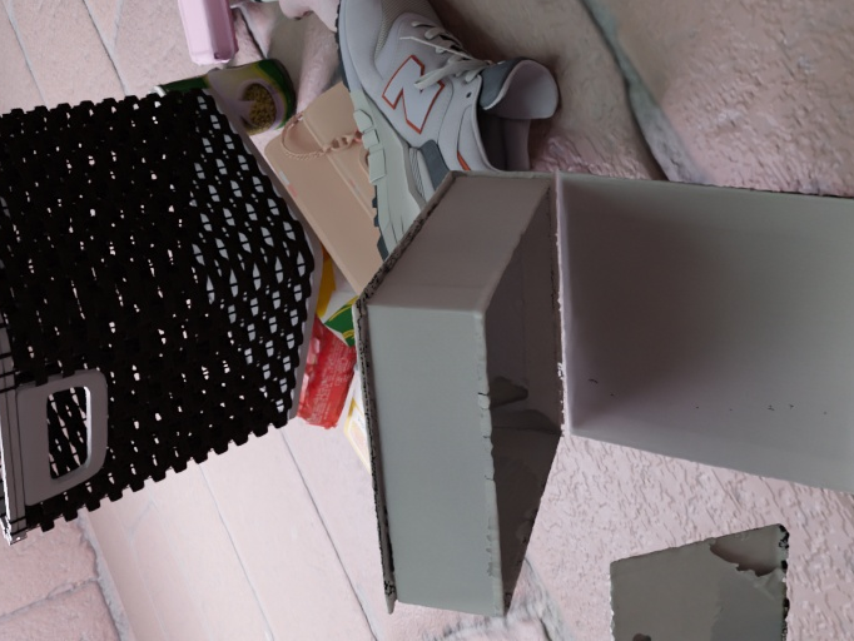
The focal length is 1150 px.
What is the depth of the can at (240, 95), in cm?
104.7
